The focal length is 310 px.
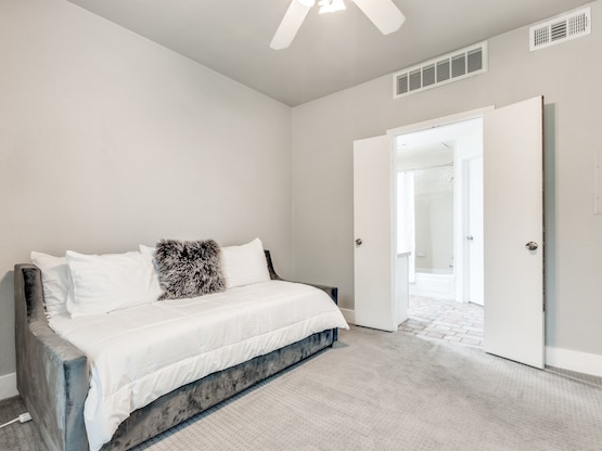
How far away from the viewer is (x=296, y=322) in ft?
7.80

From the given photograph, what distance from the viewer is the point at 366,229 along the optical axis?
3.45m

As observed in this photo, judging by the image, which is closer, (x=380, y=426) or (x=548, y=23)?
(x=380, y=426)

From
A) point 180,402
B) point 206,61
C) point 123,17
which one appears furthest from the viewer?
point 206,61

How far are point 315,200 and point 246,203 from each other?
36.1 inches

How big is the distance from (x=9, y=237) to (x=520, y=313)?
12.1 feet

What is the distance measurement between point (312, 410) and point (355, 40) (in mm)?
2875

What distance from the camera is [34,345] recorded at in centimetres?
148

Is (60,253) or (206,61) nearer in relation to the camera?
(60,253)

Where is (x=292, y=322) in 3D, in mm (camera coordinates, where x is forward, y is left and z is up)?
(2341, 71, -725)

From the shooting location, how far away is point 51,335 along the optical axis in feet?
4.73

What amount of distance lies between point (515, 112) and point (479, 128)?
1.95 meters

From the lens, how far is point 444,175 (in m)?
5.67

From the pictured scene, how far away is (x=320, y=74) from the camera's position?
3366 mm

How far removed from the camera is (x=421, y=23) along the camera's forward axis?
2569mm

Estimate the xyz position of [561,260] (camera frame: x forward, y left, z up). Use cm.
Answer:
(255, -200, -27)

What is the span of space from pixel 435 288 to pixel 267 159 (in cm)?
339

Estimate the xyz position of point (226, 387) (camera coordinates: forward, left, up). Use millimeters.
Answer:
(1877, 458, -984)

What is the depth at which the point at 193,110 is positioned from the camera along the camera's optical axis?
301 centimetres

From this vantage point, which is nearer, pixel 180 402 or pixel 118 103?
pixel 180 402

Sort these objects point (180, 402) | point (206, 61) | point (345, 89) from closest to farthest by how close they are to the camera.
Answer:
point (180, 402) < point (206, 61) < point (345, 89)

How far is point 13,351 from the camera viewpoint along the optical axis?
6.30ft

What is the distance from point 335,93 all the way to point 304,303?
2608 mm
